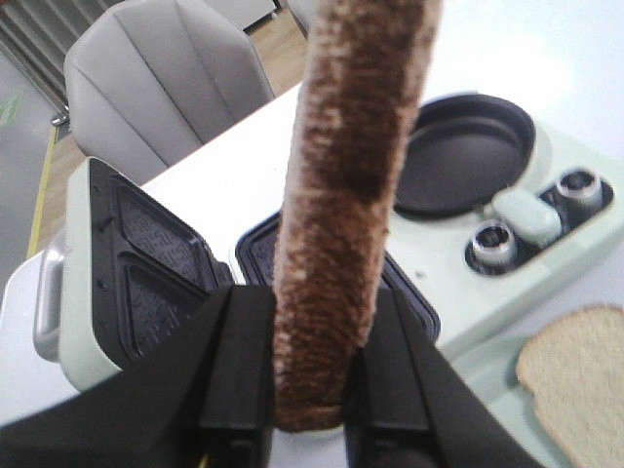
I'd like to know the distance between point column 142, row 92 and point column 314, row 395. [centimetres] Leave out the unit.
128.8
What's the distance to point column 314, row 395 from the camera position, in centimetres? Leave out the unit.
9.1
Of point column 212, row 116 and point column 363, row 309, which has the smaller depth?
point column 363, row 309
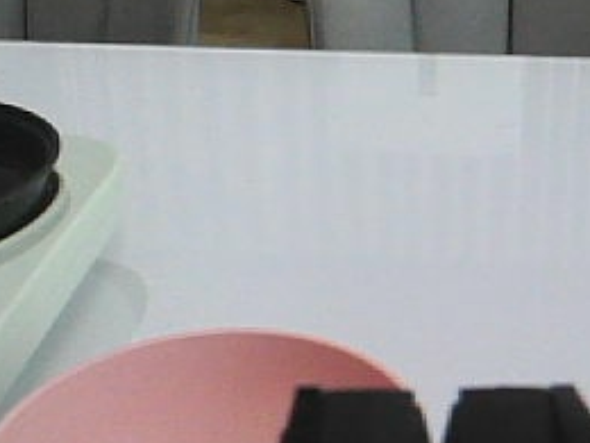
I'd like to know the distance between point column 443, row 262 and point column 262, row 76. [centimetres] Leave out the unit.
31.8
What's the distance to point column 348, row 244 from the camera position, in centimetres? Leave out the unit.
59.7
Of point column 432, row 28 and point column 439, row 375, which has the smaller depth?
point column 439, row 375
